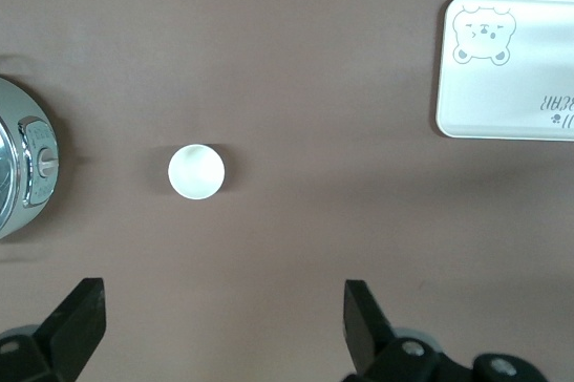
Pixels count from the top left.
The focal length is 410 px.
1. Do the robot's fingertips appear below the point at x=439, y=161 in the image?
yes
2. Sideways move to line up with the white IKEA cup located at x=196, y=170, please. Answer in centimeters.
6.4 centimeters left
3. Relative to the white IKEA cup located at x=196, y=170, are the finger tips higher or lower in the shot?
lower
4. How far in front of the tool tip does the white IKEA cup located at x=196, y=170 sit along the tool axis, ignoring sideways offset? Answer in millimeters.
approx. 402 millimeters
